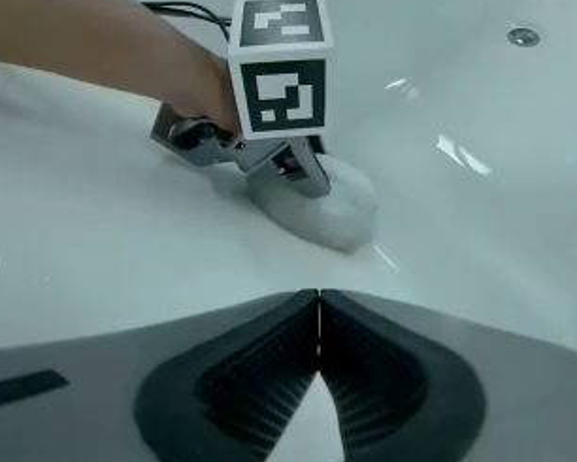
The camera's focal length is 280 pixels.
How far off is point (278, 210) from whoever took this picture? 322 millimetres
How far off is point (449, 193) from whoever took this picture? 343 millimetres
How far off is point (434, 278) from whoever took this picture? 317 millimetres
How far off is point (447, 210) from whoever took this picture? 337 millimetres
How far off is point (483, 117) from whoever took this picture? 350 millimetres
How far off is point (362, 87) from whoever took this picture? 444 millimetres
